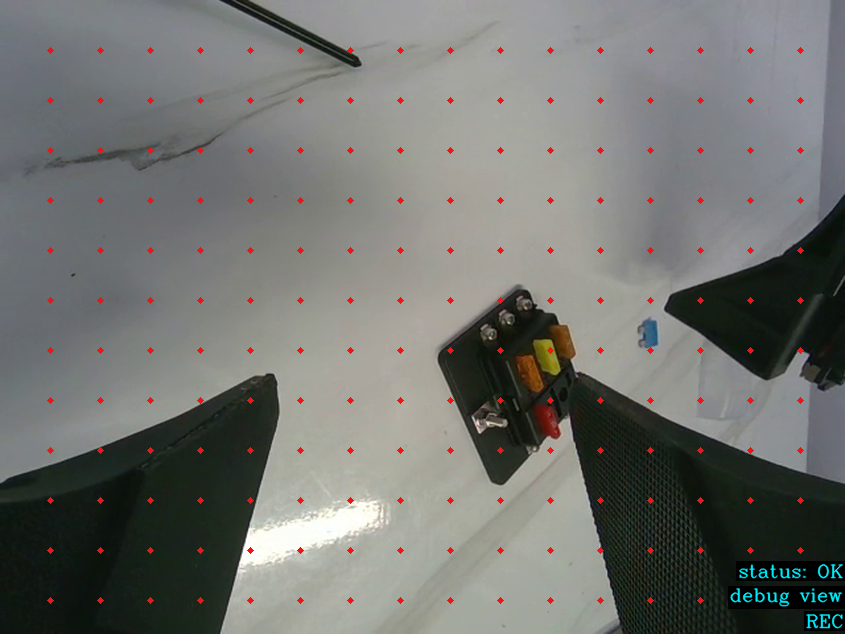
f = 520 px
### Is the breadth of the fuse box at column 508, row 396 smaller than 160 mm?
yes

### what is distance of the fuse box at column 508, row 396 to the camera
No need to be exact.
262 mm, roughly.

